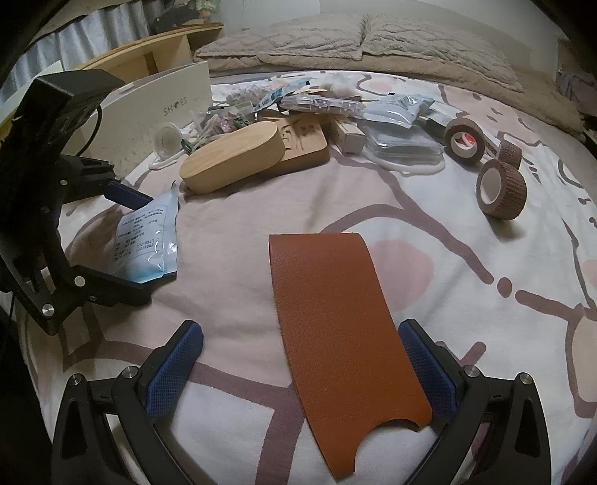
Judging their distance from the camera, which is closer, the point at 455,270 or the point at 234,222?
the point at 455,270

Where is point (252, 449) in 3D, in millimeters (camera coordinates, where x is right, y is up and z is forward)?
(-18, -73, 63)

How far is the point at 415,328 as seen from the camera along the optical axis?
86 millimetres

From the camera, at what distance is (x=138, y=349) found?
0.09 m

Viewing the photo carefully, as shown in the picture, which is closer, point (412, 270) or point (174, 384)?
point (174, 384)

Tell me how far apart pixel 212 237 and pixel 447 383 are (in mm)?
143

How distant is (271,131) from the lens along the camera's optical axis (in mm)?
157

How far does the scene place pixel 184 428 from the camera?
0.221 feet

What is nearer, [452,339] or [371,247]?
[452,339]

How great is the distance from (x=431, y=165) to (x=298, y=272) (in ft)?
0.51

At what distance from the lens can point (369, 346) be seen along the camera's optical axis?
8.2cm

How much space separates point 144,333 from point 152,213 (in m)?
0.10

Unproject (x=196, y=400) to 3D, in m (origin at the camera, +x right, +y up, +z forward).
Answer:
(-0.044, -0.061, 0.077)

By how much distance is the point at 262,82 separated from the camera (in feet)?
1.42

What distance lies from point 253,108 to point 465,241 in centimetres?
29.4

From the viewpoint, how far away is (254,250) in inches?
5.00

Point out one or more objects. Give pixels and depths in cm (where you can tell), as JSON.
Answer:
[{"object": "white carton", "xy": [164, 108], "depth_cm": 27.0}, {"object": "tape rolls", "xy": [502, 190]}, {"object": "sleeve", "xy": [343, 336], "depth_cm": 8.4}, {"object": "wooden box", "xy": [231, 157], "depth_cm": 15.3}, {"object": "sachet", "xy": [147, 239], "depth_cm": 13.4}]

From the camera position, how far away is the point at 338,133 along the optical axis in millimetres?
178
